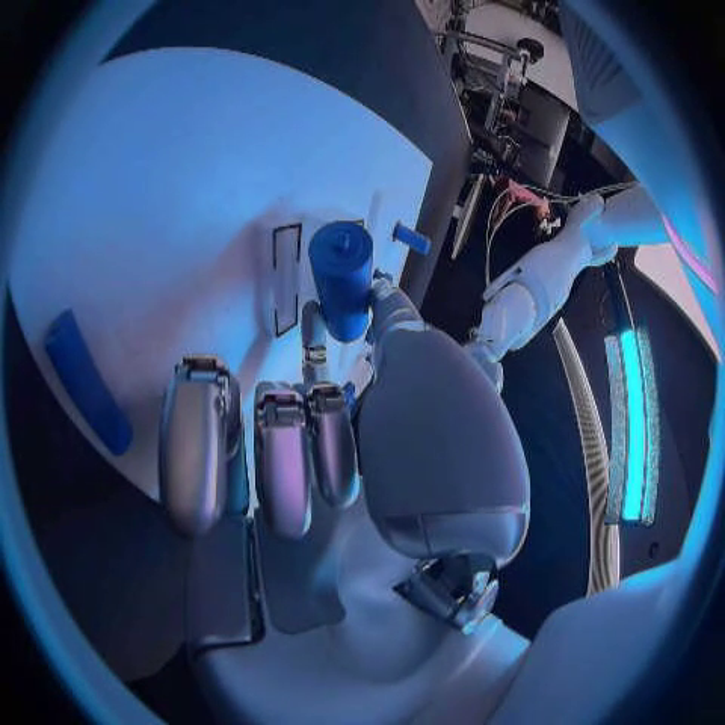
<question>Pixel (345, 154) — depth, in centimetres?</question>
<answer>From the viewpoint of this photo, pixel (345, 154) is 11 centimetres away.</answer>
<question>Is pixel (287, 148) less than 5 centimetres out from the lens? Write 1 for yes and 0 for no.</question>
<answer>0</answer>
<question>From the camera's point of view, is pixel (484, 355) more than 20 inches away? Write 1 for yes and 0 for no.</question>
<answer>0</answer>
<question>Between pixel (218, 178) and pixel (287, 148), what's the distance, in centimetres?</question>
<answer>The distance from pixel (218, 178) to pixel (287, 148) is 4 centimetres.</answer>
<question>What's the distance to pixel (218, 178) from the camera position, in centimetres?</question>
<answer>Relative to the camera, pixel (218, 178) sits at a depth of 6 centimetres.</answer>
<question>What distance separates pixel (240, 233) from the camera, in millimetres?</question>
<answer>Along the camera's viewing axis, pixel (240, 233) is 82 millimetres out.</answer>
